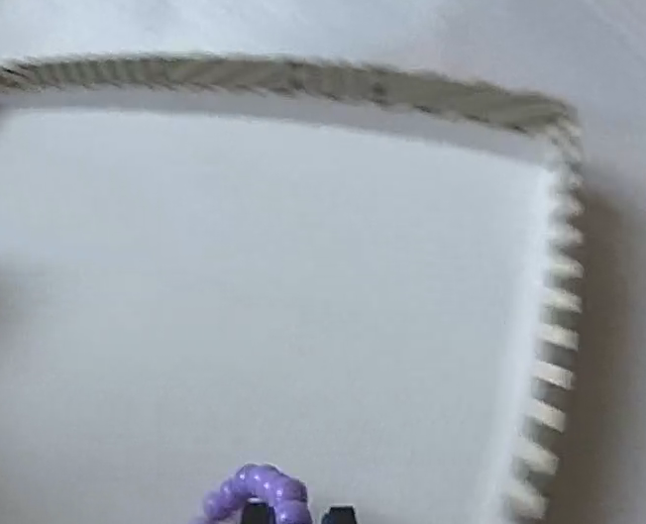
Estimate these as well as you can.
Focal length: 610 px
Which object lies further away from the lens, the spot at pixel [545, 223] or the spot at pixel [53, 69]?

spot at pixel [53, 69]

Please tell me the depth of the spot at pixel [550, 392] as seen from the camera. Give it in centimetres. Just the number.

15.7

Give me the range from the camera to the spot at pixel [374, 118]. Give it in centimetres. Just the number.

24.4

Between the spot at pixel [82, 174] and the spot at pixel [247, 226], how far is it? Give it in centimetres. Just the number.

9.2

